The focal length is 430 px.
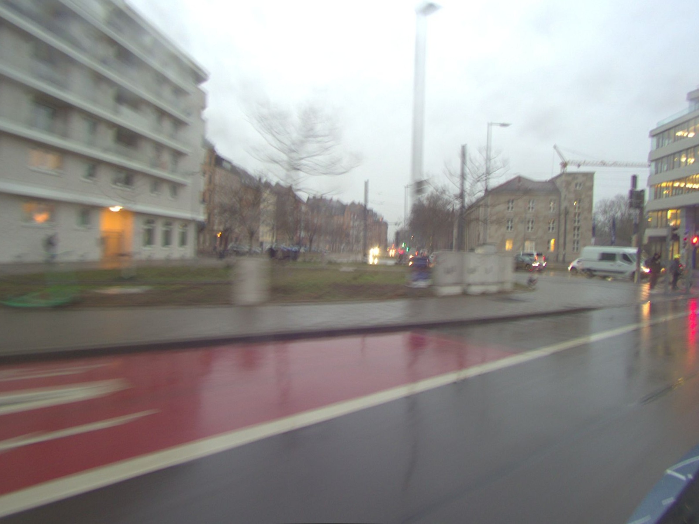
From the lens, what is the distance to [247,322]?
27.1ft

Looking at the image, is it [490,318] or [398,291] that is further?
[398,291]

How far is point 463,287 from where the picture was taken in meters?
14.8

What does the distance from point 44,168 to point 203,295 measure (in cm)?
2005

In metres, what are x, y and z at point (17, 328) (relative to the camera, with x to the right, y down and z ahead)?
(-5.55, 1.07, 7.06)

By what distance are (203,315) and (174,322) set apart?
91cm

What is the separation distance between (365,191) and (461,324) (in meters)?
39.9

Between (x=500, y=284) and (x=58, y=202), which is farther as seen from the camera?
(x=58, y=202)

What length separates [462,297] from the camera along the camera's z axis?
1351 cm

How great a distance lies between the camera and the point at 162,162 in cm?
3559

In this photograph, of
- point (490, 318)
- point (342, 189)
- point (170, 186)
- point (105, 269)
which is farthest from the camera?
point (170, 186)

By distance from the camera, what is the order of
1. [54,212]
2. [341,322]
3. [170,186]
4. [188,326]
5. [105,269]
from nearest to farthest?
1. [188,326]
2. [341,322]
3. [105,269]
4. [54,212]
5. [170,186]

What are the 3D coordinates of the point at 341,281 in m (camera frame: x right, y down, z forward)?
(-0.33, 0.80, 18.01)

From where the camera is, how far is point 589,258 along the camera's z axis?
36.2 meters

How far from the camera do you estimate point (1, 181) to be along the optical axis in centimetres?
2204

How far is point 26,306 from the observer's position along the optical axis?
882cm

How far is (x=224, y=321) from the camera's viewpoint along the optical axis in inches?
329

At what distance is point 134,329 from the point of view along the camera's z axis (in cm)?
734

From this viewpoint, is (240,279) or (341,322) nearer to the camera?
(341,322)

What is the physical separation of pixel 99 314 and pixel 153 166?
29.5 meters

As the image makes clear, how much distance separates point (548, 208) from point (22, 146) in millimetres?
78306

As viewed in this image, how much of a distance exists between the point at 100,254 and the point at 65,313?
29546 mm

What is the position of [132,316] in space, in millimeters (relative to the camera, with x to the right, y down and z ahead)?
(-4299, 1032, 8425)
